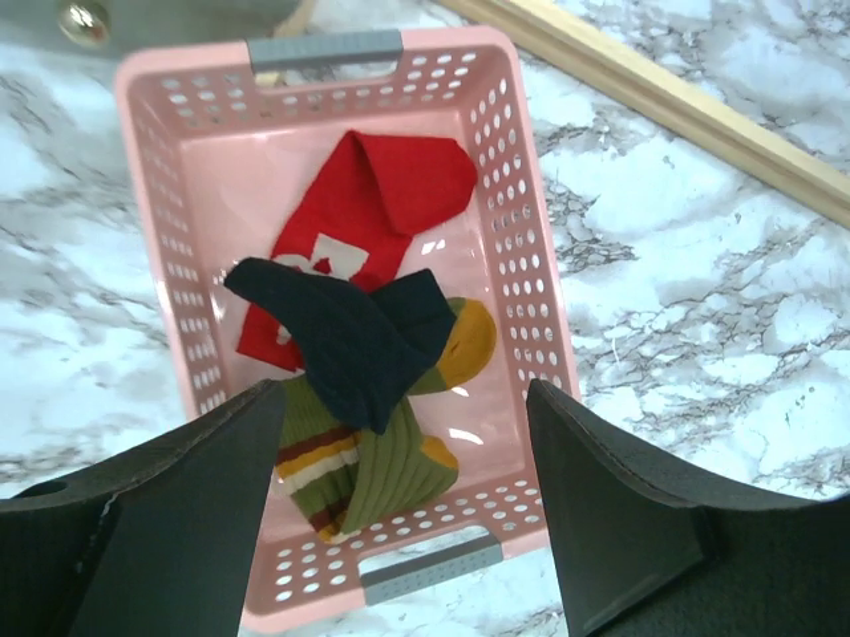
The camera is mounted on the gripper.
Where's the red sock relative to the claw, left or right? left
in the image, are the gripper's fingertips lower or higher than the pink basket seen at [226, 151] lower
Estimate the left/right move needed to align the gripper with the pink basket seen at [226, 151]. 123 mm to the left
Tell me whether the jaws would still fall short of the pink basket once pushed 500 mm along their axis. no
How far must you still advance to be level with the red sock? 188 mm
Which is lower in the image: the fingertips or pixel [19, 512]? pixel [19, 512]
